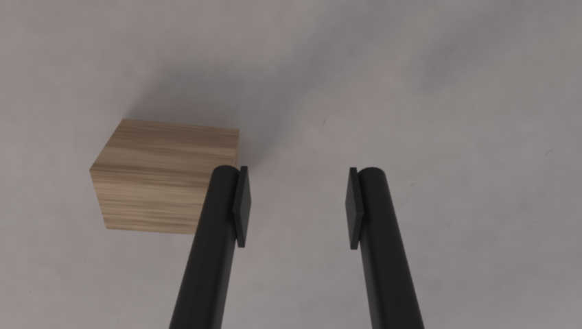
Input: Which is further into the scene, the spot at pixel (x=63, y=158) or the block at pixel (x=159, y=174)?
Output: The spot at pixel (x=63, y=158).
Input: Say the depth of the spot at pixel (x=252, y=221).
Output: ~18.9 cm.
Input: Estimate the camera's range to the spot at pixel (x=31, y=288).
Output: ~22.4 cm.
